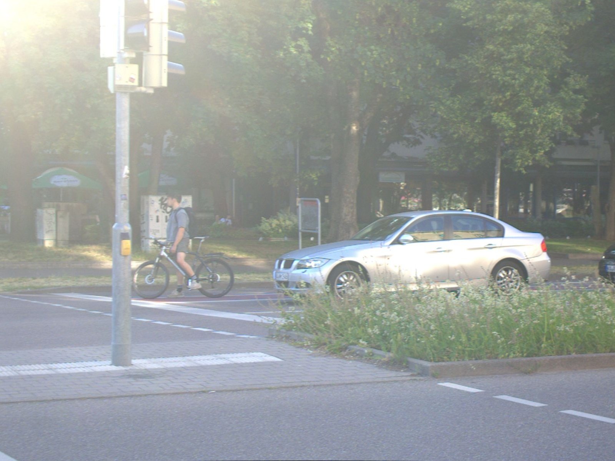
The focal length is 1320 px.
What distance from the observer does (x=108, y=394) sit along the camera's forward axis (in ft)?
31.6

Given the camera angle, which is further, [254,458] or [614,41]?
[614,41]

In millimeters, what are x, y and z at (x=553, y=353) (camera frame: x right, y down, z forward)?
(2090, 1035, 11202)

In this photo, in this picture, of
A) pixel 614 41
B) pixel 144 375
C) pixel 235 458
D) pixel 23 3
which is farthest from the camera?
pixel 614 41

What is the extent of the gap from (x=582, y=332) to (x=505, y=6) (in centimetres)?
1930

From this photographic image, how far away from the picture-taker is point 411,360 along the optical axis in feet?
35.4

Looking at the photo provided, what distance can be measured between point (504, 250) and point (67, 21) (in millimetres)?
12128

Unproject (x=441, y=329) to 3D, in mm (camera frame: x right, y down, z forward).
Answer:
(1124, 827, 11053)

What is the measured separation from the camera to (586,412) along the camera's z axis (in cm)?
936

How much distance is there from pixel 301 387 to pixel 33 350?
11.7 feet

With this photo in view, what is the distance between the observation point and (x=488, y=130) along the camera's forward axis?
30.4 m

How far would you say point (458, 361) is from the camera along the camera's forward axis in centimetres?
1084

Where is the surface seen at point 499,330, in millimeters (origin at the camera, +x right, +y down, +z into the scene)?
(1616, 834, 11092)

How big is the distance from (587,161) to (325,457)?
7387cm

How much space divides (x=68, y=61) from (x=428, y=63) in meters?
8.56

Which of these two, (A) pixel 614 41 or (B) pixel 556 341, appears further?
(A) pixel 614 41

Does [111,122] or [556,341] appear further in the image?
[111,122]

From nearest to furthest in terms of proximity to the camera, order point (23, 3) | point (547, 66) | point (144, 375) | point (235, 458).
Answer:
1. point (235, 458)
2. point (144, 375)
3. point (23, 3)
4. point (547, 66)

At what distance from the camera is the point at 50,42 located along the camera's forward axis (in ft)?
92.3

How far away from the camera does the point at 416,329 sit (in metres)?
11.6

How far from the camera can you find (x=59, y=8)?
91.7 ft

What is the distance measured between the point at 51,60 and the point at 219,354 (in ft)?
57.5

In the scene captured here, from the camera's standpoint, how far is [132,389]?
391 inches
